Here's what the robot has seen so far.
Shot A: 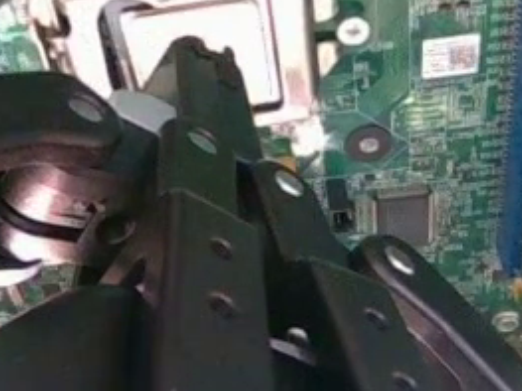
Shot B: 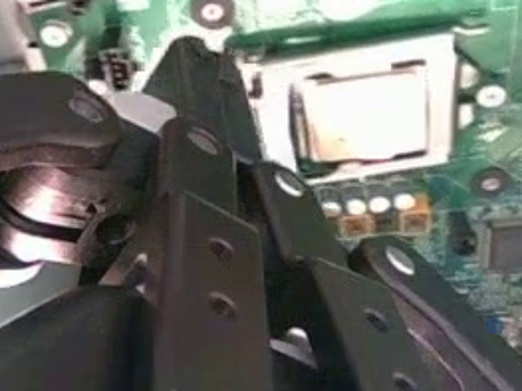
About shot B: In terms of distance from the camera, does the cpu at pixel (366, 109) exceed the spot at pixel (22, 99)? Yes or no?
yes
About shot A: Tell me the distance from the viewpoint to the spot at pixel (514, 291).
24 cm
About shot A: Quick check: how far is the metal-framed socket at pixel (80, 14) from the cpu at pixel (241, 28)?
4 cm
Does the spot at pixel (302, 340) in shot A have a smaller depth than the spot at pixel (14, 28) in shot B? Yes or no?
yes
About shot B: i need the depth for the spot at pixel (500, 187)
26 cm
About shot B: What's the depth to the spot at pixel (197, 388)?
7 cm
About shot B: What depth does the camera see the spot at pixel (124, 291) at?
9 cm
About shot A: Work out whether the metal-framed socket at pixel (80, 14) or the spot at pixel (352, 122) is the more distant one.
the spot at pixel (352, 122)
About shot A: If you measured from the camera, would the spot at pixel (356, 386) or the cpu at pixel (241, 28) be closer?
the spot at pixel (356, 386)
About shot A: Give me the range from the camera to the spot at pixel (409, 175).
22 cm
